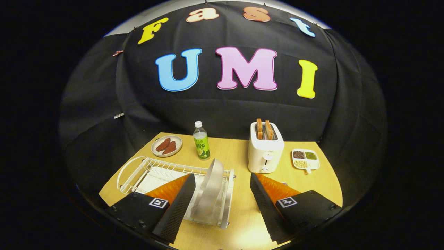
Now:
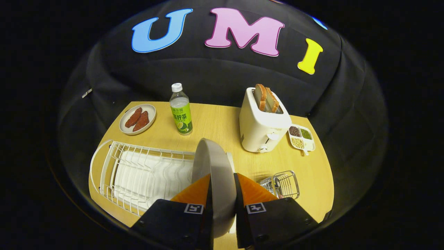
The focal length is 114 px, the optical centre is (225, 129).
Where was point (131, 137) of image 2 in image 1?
[160, 158]
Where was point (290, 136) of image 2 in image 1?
[294, 159]
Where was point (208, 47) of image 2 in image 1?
[220, 89]
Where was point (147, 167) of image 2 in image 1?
[170, 180]
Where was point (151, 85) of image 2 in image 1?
[177, 120]
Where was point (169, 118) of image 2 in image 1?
[193, 148]
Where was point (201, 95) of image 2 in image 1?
[217, 131]
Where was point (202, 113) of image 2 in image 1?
[218, 145]
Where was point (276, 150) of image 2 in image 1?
[278, 171]
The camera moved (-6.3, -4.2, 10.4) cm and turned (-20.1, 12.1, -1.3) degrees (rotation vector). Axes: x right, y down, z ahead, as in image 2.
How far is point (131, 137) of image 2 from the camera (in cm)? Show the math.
In image 1: (160, 158)
Lens distortion: too large to triangulate
Depth ≈ 33.9 cm
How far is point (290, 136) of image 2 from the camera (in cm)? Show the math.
In image 1: (294, 159)
Lens distortion: too large to triangulate
Depth ≈ 43.3 cm
